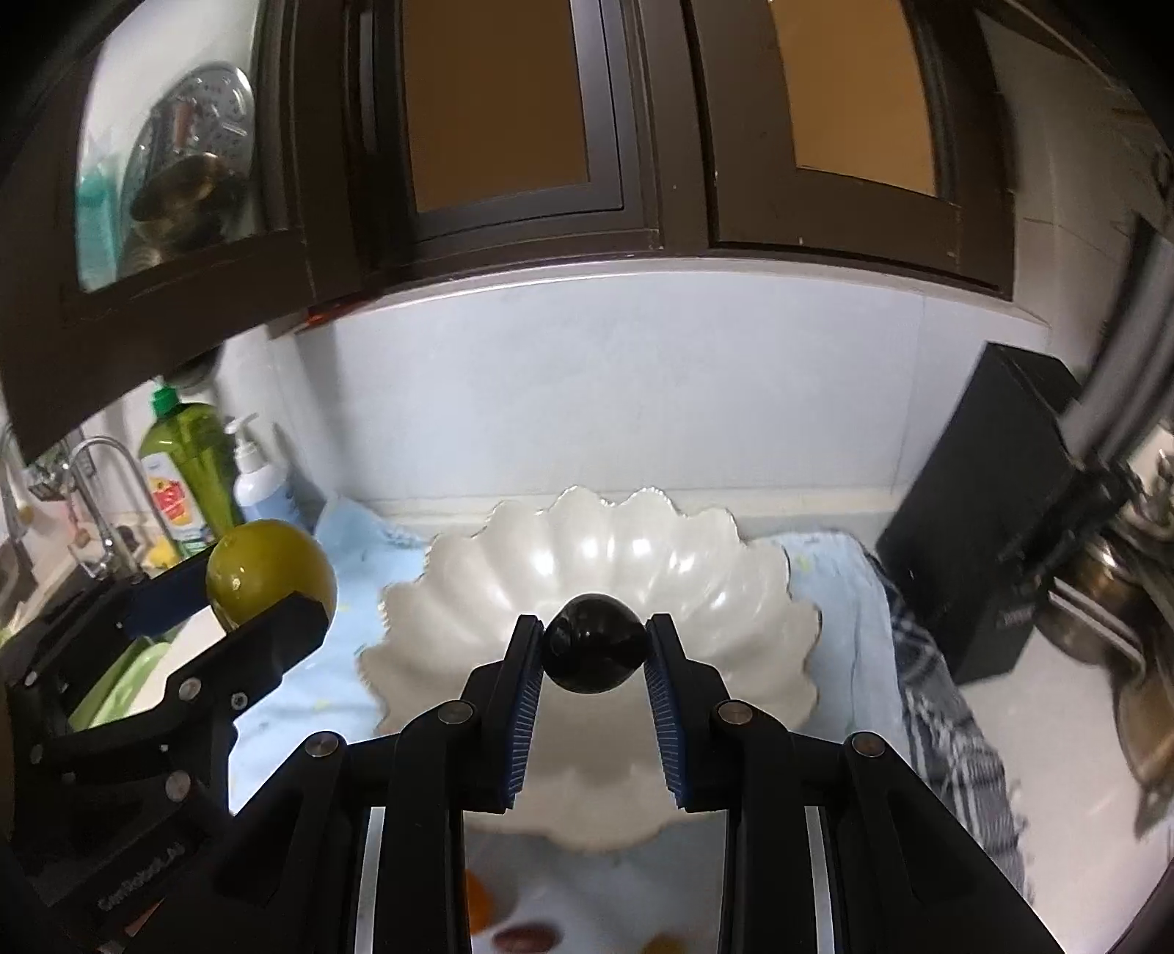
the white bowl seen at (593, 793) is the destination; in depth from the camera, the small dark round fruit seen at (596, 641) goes farther
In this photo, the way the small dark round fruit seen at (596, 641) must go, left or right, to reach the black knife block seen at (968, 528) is right.
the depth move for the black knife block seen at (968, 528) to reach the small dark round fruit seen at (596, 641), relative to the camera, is closer
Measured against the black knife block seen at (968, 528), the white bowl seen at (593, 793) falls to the left in the image.
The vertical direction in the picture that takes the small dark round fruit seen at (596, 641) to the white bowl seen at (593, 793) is down.
